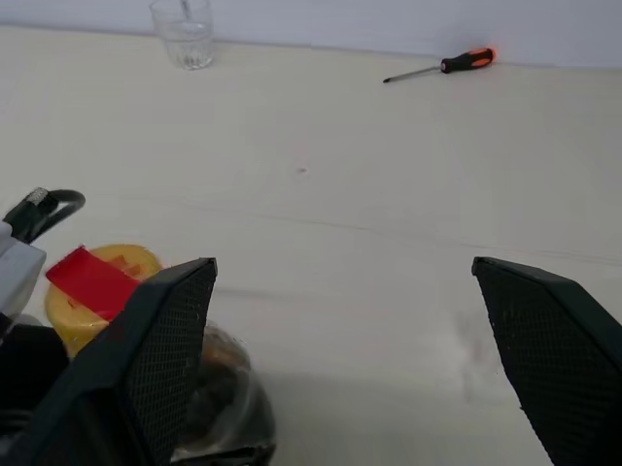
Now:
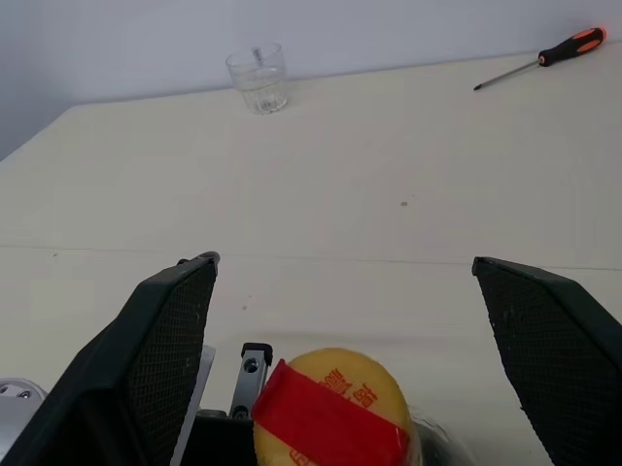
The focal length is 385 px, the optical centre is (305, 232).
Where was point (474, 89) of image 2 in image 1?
[383, 82]
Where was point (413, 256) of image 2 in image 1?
[297, 220]
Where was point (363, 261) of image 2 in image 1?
[253, 220]
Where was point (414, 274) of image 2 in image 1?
[295, 235]
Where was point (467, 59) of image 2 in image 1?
[384, 53]
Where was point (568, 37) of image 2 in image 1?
[465, 51]
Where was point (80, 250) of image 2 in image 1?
out of view
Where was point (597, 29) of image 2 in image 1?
[488, 49]
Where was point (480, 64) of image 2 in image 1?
[394, 60]
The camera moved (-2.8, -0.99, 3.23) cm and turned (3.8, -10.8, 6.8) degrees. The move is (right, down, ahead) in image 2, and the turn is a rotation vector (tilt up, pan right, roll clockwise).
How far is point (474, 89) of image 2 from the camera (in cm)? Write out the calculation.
In image 1: (383, 82)
Lens distortion: small
With the camera's turn undone = (383, 82) rotated by (-3.8, 10.8, -6.8) degrees = (441, 91)
Shift in x = 441 − 474 = -33 px
Pixels from centre = 441 − 305 = 136 px
Depth = (focal length × move right − pixels from centre × move ahead) ÷ shift = (385 × (-2.8) − 136 × 3.23) ÷ (-33) = (-1078 − 439.28) ÷ (-33) = -1517.28 ÷ (-33) = 46.0 cm
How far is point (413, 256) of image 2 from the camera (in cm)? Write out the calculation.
In image 1: (297, 220)
Lens distortion: small
With the camera's turn undone = (297, 220) rotated by (-3.8, 10.8, -6.8) degrees = (370, 242)
Shift in x = 370 − 413 = -43 px
Pixels from centre = 370 − 305 = 65 px
Depth = (focal length × move right − pixels from centre × move ahead) ÷ shift = (385 × (-2.8) − 65 × 3.23) ÷ (-43) = (-1078 − 209.95) ÷ (-43) = -1287.95 ÷ (-43) = 30.0 cm
